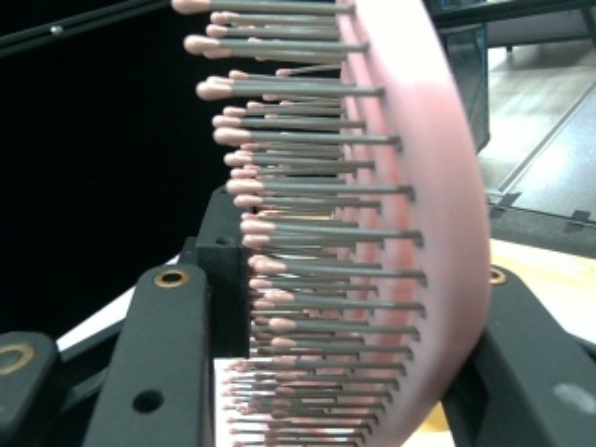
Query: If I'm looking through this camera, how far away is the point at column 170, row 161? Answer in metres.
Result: 1.218 metres
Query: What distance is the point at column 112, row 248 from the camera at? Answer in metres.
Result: 1.148 metres
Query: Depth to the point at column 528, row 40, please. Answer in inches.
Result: 112.2 inches
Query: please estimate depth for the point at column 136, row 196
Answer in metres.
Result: 1.167 metres
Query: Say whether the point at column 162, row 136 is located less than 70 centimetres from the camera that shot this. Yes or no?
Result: no
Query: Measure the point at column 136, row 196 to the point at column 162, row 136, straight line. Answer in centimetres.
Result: 19.4 centimetres
